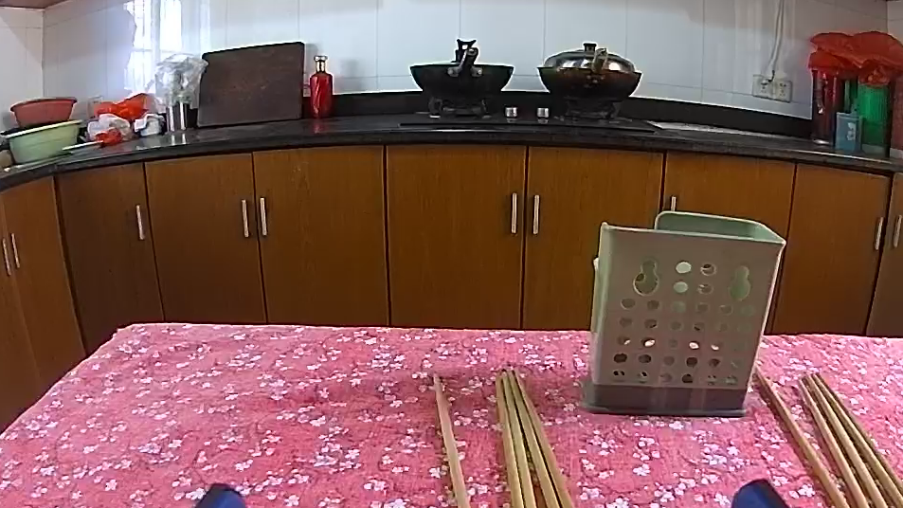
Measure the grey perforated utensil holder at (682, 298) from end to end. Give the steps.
Physical size ≈ 15.2 cm
Opposite edges: (674, 415), (694, 215)
Size in pixels = √((694 - 674)² + (415 - 215)²) = 201 px
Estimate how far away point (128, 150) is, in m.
1.485
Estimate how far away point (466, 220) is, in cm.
152.9
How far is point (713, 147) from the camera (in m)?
1.449
